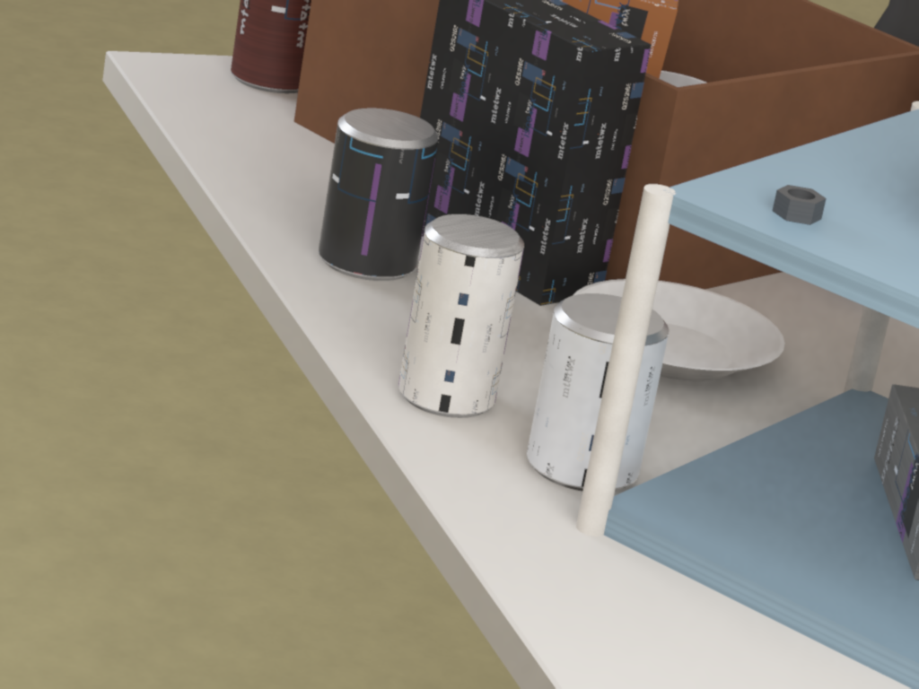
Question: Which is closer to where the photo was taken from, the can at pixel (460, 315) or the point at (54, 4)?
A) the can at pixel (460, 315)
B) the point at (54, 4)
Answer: A)

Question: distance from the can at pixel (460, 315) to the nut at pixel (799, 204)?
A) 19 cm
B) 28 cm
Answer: B)

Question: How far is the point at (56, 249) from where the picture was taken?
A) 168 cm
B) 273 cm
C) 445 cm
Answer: C)

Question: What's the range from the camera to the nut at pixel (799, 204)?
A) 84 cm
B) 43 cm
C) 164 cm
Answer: C)

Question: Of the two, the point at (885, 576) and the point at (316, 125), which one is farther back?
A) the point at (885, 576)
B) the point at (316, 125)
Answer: B)

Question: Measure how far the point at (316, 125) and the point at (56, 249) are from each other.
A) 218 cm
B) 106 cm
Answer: A)

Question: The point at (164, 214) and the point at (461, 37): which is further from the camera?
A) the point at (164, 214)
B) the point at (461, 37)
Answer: A)

